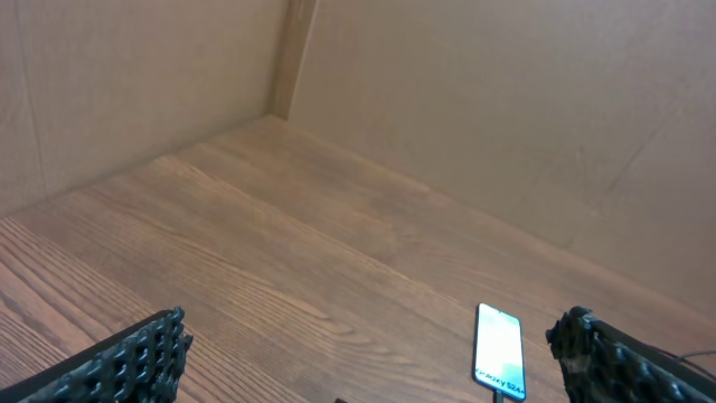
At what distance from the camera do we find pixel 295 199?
73.5 cm

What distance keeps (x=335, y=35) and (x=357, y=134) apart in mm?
252

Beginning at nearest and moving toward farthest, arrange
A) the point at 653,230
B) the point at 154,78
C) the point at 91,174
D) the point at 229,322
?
the point at 229,322 → the point at 91,174 → the point at 154,78 → the point at 653,230

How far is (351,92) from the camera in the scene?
93.7 centimetres

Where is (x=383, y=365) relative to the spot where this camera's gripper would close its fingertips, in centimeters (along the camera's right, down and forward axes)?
(3.3, 18.4, 39.1)

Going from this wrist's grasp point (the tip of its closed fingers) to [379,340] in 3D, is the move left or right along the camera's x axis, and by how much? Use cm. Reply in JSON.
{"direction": "right", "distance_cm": 3.0}

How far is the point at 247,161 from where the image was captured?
0.799 m

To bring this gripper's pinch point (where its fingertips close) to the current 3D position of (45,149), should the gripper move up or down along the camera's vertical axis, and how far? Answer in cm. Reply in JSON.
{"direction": "up", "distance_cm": 11.1}

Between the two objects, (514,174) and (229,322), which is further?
(514,174)

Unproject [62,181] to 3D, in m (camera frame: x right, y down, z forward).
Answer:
(-0.465, -0.033, 0.563)

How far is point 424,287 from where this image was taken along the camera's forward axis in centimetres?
63.6

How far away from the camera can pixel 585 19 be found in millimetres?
710

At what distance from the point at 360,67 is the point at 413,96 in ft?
0.495

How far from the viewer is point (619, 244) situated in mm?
855

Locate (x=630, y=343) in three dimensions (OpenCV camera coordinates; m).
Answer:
(0.058, 0.030, 0.077)

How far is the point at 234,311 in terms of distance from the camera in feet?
1.593

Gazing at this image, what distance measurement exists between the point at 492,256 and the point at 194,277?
1.910 feet

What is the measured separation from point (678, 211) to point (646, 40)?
372 millimetres

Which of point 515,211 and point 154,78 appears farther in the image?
point 515,211

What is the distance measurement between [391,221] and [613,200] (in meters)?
0.518

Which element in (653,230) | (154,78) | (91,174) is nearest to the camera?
(91,174)

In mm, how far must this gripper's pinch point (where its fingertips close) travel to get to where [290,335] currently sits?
421

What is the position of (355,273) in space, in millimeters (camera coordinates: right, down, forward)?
(-6, 119, 612)

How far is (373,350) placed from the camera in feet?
1.638

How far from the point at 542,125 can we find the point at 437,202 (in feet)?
0.949

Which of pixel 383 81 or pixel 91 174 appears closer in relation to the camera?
pixel 91 174

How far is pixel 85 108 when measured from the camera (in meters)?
0.552
